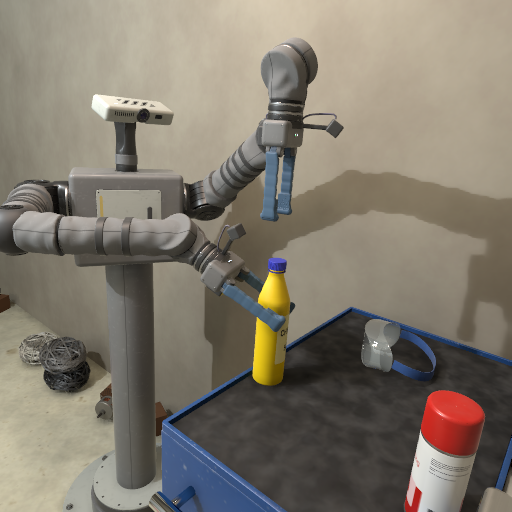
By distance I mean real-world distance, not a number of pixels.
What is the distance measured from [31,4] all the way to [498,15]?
2.347 meters

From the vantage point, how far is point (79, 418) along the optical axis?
6.707ft

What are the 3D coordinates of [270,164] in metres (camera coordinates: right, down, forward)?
(0.026, -0.162, 0.712)

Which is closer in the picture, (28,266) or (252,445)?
(252,445)

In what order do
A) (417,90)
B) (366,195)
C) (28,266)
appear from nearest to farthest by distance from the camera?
(417,90) < (366,195) < (28,266)

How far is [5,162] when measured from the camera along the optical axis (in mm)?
2845

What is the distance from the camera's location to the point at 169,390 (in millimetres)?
2045

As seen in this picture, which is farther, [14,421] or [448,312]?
[14,421]

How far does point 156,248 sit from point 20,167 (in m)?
2.436

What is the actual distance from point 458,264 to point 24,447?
6.455 feet

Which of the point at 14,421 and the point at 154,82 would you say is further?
the point at 14,421

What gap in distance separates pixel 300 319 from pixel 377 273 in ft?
1.133

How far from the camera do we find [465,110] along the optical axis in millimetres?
974

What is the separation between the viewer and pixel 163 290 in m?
1.914

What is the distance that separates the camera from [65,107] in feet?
7.135

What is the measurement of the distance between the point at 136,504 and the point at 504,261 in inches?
56.36

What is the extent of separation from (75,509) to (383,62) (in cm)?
183.9

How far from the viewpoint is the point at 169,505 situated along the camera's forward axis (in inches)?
23.75

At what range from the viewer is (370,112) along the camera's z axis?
112.2 centimetres

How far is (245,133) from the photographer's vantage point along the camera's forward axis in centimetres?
141.9

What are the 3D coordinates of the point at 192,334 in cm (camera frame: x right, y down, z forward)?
(-28.9, 35.7, 183.4)

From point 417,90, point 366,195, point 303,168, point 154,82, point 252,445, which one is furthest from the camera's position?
point 154,82

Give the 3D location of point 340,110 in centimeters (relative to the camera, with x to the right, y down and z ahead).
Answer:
(24.7, -42.5, 117.7)
